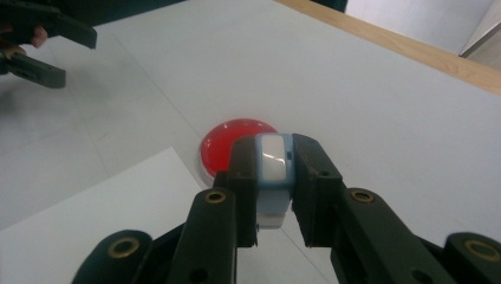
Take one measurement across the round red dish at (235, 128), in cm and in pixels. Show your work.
Physical size ~ 6.8 cm
Edges: (202, 162), (257, 120)
Apparent size = sqrt((257 - 202)**2 + (162 - 120)**2) = 69 px
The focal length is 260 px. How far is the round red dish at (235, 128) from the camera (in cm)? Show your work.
Depth = focal length * physical size / apparent size = 260 * 6.8 / 69 = 25.6 cm
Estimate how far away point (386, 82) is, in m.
0.316
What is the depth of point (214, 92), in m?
0.314
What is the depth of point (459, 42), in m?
1.334
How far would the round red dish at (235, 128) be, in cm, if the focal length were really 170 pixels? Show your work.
Depth = focal length * physical size / apparent size = 170 * 6.8 / 69 = 16.8 cm
